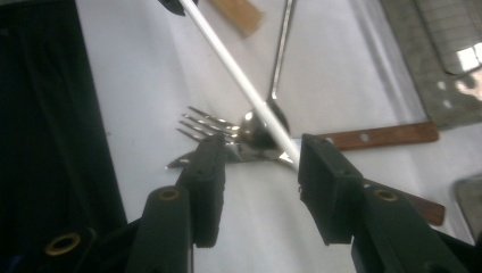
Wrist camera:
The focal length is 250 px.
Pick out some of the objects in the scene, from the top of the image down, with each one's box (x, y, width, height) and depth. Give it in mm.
- metal spoon: [240, 0, 54, 150]; 166 mm
- fork with wooden handle: [180, 107, 259, 43]; 187 mm
- knife with wooden handle: [364, 179, 82, 47]; 177 mm

